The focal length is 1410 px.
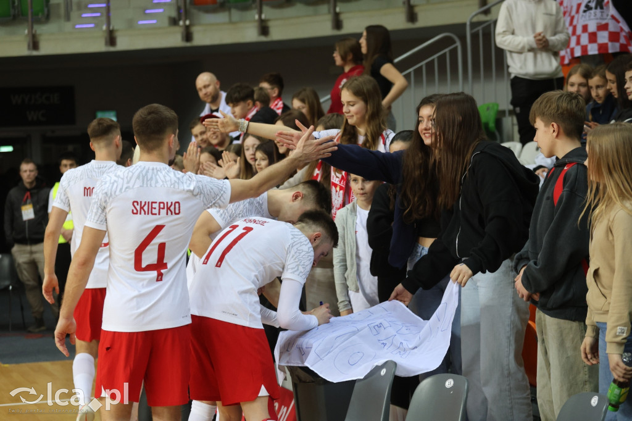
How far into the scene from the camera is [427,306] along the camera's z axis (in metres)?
7.00

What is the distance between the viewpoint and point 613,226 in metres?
5.18

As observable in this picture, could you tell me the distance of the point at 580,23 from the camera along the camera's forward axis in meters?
13.2

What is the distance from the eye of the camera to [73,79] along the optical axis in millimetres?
28156

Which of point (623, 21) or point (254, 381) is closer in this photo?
point (254, 381)

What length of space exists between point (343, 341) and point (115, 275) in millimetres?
1022

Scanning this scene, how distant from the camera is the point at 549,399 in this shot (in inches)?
242

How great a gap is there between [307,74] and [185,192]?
18.2m

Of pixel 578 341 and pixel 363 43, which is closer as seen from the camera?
pixel 578 341

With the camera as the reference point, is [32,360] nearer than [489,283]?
No

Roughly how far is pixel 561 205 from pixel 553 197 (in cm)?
17

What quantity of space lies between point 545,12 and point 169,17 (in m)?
9.72

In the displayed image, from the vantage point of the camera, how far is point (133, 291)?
5930 millimetres

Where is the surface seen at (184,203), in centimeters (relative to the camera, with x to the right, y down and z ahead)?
(-56, -3, 600)

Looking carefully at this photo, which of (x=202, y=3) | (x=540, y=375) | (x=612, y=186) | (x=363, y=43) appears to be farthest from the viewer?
(x=202, y=3)

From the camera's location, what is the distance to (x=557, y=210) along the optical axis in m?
5.71

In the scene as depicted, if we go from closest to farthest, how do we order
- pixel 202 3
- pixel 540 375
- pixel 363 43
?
pixel 540 375, pixel 363 43, pixel 202 3

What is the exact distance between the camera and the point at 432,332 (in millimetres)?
6207

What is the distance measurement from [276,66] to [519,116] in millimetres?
11178

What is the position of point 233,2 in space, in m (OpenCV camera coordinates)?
(-1.25, -3.17, 21.44)

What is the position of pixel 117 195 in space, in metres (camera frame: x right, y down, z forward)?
(-0.83, -0.06, 5.89)

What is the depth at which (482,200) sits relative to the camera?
20.4 feet

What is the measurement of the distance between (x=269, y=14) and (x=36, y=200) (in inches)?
188
